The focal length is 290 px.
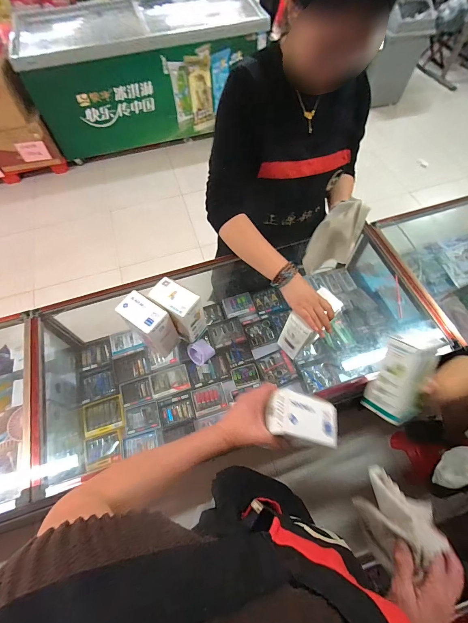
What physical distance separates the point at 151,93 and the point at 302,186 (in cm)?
208.6

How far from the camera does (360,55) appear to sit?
557 mm

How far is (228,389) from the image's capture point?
107.1 cm

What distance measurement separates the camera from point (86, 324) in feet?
4.39

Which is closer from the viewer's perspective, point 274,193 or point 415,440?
point 274,193

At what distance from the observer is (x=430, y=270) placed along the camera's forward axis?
125.4 centimetres

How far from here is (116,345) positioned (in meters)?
1.17

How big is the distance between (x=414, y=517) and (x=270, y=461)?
1.22 metres

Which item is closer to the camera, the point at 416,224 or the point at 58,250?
the point at 416,224

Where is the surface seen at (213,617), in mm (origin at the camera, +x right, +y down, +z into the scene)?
(-10, 154, 147)

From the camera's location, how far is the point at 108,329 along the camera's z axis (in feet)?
4.47

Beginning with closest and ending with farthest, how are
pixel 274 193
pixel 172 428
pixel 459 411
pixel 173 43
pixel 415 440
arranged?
pixel 274 193
pixel 172 428
pixel 459 411
pixel 415 440
pixel 173 43

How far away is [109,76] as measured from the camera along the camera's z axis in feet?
6.79

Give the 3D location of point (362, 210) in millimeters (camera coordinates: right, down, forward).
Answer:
(344, -269, 784)

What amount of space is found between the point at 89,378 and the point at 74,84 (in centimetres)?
215.6

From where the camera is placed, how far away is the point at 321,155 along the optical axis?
78.2 cm

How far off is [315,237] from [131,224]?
71.57 inches

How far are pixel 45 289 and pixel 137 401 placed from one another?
1.49m

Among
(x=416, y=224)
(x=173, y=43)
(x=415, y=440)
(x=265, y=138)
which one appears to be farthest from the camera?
(x=173, y=43)

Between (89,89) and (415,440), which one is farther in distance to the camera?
(89,89)

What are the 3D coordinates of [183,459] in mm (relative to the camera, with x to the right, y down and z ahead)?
(-71, 210, 415)

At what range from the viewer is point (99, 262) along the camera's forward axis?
84.59 inches

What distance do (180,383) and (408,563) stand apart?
0.83m
